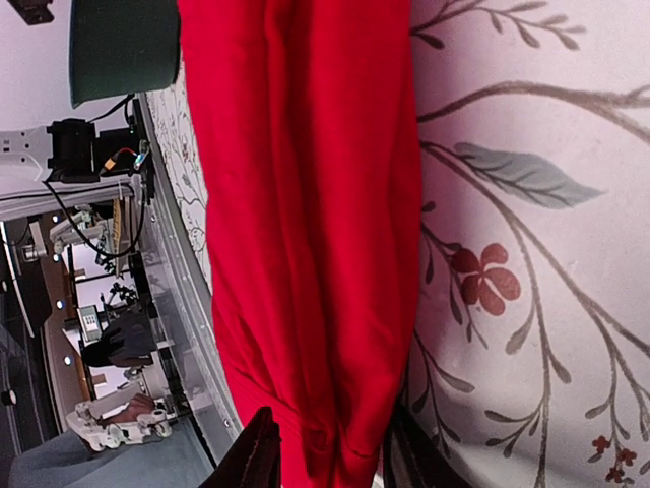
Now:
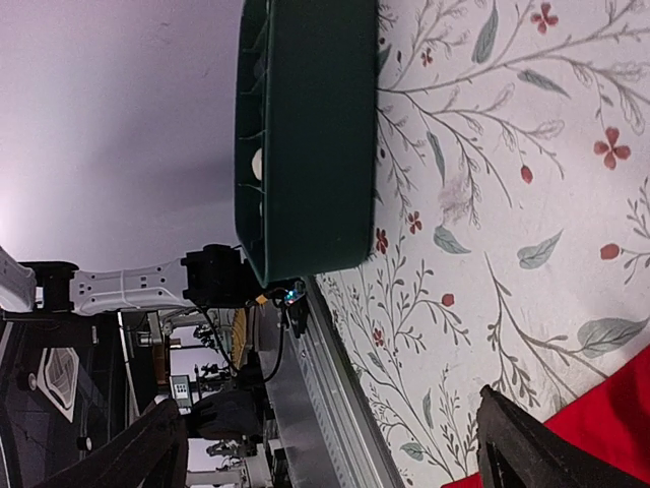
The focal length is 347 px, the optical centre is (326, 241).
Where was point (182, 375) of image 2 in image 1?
[89, 306]
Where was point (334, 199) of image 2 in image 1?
[138, 13]
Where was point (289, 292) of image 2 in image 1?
[138, 155]
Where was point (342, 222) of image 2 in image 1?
[146, 35]
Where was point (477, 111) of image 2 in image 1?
out of view
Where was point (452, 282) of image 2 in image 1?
hidden
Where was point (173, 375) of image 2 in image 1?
[80, 307]
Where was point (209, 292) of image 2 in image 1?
[62, 164]
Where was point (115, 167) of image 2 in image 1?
out of view
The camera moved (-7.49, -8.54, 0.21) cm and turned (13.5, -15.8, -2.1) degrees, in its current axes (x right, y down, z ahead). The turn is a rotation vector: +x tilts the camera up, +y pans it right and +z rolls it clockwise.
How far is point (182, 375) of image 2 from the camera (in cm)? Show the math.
Same point in image 1: (89, 306)
Lens distortion: too large to triangulate
Estimated depth ≈ 344.4 cm
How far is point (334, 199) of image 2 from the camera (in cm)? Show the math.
Same point in image 1: (138, 13)
Lens distortion: too large to triangulate
Estimated depth ≈ 24.5 cm
